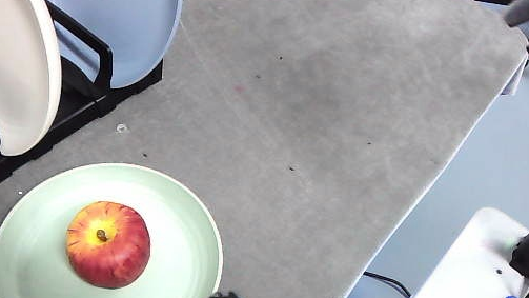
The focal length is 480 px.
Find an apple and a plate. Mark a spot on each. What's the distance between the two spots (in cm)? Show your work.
Apple: at (108, 243), depth ≈ 38.5 cm
Plate: at (174, 274), depth ≈ 44.3 cm
Difference in the image plane ≈ 5.7 cm
Depth difference = 44.3 − 38.5 = 5.8 cm
Straight-line distance = √(difference in the image plane² + depth difference²) = √(5.7² + 5.8²) = 8.1 cm
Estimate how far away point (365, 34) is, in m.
0.69
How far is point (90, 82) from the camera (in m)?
0.53
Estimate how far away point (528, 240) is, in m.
0.50
